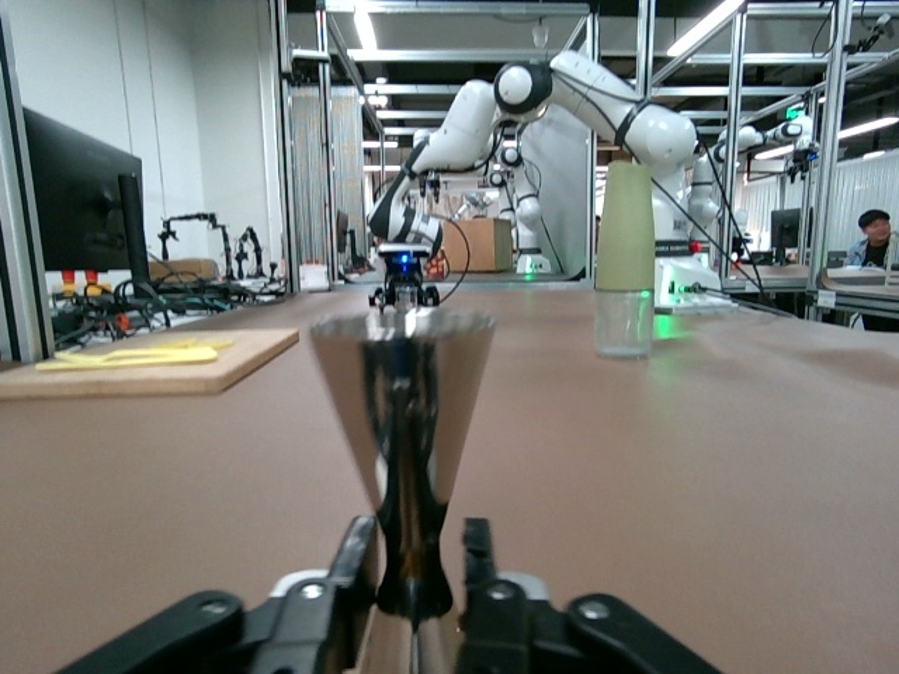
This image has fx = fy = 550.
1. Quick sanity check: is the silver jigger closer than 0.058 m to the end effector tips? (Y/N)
N
